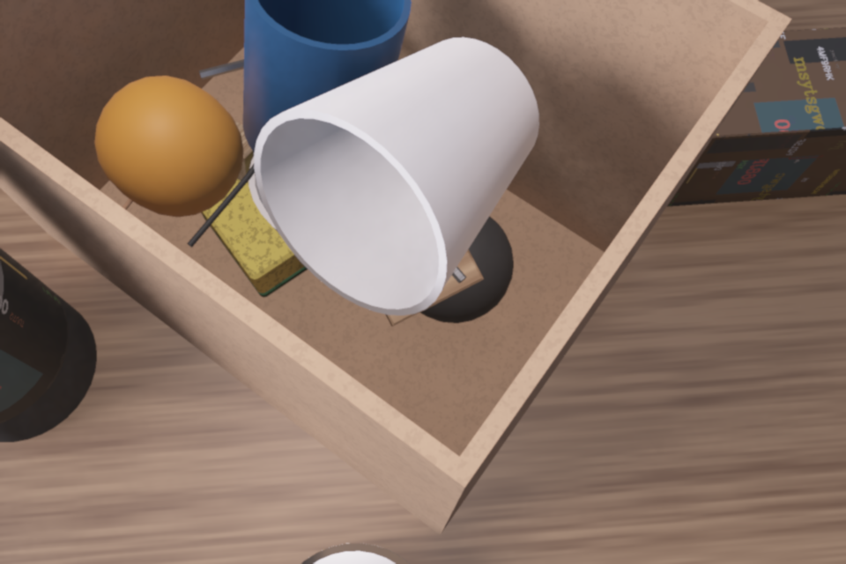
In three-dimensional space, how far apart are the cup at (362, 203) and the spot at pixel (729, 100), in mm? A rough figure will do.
The distance from the cup at (362, 203) to the spot at pixel (729, 100) is 143mm.
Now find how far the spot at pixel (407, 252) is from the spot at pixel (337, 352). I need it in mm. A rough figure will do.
A string stretched from the spot at pixel (337, 352) to the spot at pixel (407, 252) would measure 158mm.
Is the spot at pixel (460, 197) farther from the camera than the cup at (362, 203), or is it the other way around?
Comparing how far the spot at pixel (460, 197) and the cup at (362, 203) are from the camera, the farther is the cup at (362, 203).
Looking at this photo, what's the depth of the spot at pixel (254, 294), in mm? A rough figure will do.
Along the camera's viewing axis, the spot at pixel (254, 294) is 466mm out.
